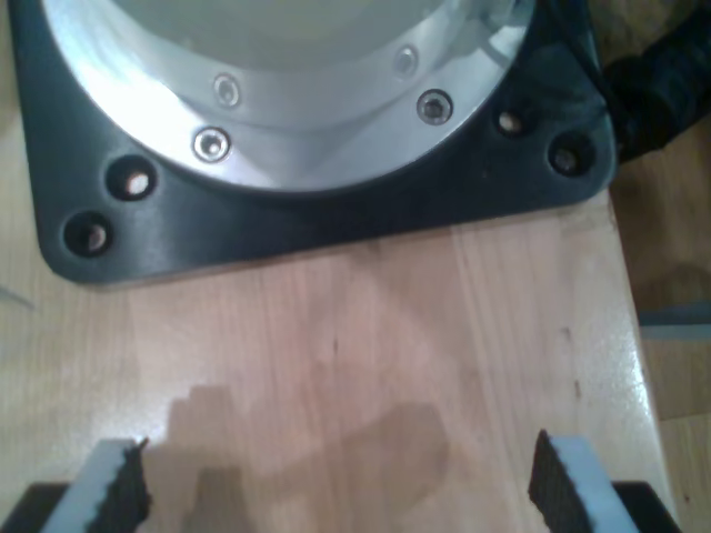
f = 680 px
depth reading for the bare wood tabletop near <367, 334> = 175 millimetres
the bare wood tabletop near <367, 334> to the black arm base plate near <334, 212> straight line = 35 millimetres
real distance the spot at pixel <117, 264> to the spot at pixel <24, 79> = 52 millimetres
